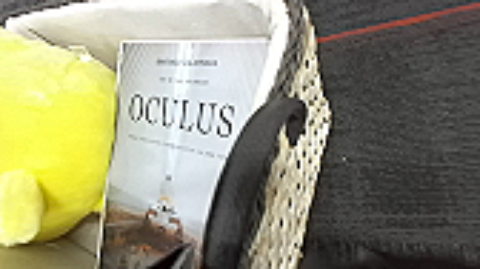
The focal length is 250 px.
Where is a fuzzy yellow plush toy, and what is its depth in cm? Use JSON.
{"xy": [58, 101], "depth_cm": 22.4}
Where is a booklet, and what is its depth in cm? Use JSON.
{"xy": [190, 78], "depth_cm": 22.3}
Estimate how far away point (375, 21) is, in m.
0.315
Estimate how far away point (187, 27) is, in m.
0.219
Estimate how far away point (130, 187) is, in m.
0.261
